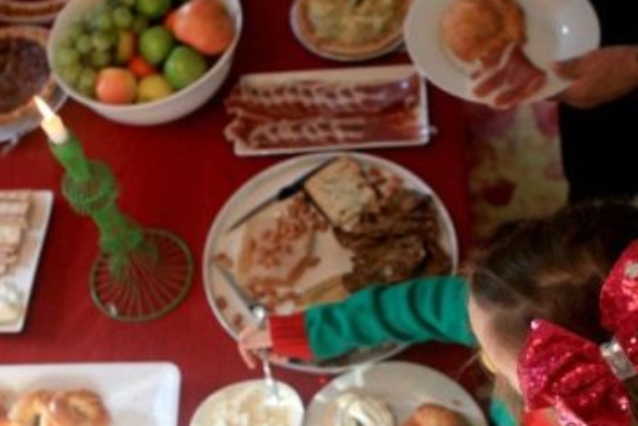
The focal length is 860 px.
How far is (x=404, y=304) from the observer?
128cm

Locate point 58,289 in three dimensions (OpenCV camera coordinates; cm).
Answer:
(-44, 13, 145)

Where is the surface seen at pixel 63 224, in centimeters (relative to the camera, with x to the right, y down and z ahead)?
(-45, 2, 152)

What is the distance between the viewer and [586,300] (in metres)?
0.92

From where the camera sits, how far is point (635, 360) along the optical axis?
32.2 inches

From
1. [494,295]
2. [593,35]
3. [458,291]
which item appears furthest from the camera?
[593,35]

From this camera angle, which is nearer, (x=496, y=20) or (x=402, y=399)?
(x=402, y=399)

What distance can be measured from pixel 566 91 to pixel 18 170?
1.00 metres

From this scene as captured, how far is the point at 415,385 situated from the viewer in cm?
128

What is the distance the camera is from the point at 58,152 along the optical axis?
1209 millimetres

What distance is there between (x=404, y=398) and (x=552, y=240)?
404 mm

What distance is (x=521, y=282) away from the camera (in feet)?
3.18

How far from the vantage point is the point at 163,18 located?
1648 mm

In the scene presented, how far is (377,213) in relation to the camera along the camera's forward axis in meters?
1.43

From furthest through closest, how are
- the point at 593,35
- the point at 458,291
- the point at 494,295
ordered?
the point at 593,35 → the point at 458,291 → the point at 494,295

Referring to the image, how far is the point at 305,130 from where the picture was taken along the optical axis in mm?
1572

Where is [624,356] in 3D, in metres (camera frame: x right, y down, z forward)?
(0.29, 0.14, 0.83)

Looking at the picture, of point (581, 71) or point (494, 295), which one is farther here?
point (581, 71)

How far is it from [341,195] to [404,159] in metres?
0.15

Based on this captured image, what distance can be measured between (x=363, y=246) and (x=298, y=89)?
1.20 feet

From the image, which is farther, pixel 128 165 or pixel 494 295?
pixel 128 165

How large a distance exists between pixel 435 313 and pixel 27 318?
0.67 meters

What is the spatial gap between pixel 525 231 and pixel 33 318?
2.75ft
